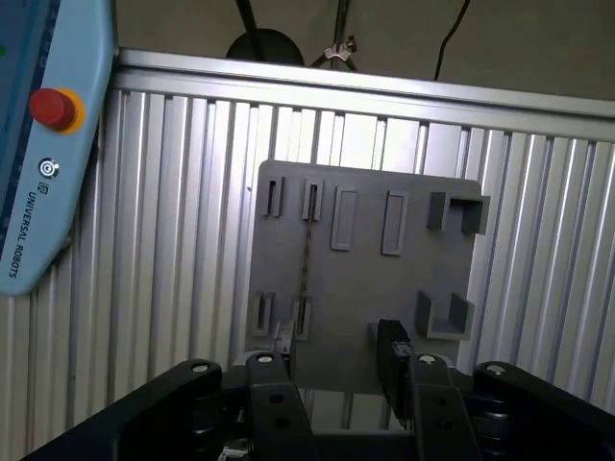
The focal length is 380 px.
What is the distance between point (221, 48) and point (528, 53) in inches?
35.17

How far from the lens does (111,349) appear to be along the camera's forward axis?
37.6 cm

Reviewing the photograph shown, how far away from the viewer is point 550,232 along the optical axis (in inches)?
14.12

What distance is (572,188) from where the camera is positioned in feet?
1.16

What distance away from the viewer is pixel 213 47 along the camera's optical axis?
3.578ft

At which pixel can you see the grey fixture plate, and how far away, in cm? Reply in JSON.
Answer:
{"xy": [365, 287], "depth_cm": 35.8}

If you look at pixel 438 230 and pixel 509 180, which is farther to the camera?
pixel 509 180

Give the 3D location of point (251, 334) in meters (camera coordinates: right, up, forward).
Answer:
(-0.054, -0.096, 0.363)

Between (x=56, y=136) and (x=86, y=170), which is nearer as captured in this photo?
(x=56, y=136)

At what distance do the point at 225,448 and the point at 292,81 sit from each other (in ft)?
1.03

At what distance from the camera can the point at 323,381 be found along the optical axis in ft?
1.22

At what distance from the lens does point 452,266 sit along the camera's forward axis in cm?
35.7

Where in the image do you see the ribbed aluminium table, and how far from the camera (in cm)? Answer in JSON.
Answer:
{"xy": [173, 210], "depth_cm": 35.8}

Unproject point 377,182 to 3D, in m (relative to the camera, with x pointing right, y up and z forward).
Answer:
(0.063, 0.047, 0.347)

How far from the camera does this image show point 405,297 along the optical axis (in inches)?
14.14

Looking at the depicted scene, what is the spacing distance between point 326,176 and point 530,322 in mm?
245

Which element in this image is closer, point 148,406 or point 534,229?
point 148,406

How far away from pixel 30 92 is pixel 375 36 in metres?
0.99

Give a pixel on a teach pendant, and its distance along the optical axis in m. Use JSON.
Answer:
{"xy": [48, 145], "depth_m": 0.313}

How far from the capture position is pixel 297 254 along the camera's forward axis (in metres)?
0.35
